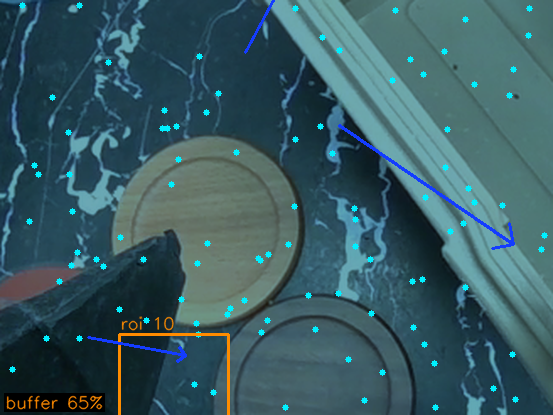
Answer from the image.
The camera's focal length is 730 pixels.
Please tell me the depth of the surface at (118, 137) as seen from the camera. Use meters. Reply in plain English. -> The surface at (118, 137) sits 0.378 m from the camera.
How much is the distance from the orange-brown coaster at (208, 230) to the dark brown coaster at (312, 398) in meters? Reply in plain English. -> The distance separating the orange-brown coaster at (208, 230) and the dark brown coaster at (312, 398) is roughly 0.091 m.
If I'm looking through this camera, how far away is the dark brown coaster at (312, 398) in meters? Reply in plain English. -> The depth of the dark brown coaster at (312, 398) is 0.329 m.
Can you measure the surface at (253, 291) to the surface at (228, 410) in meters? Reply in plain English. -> The real-world distance between the surface at (253, 291) and the surface at (228, 410) is approximately 0.053 m.
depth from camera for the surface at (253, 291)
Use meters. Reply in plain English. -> Relative to the camera, the surface at (253, 291) sits at a depth of 0.342 m.
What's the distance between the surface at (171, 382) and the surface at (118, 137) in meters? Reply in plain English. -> A string stretched from the surface at (171, 382) to the surface at (118, 137) would measure 0.121 m.
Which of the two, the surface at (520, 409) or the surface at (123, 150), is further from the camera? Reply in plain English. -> Seen from the camera, of the surface at (520, 409) and the surface at (123, 150) the further one is the surface at (123, 150).
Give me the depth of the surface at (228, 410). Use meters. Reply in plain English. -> The range from the camera to the surface at (228, 410) is 0.335 m.
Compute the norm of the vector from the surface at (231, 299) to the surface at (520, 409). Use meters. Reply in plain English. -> The vector from the surface at (231, 299) to the surface at (520, 409) has a length of 0.139 m.
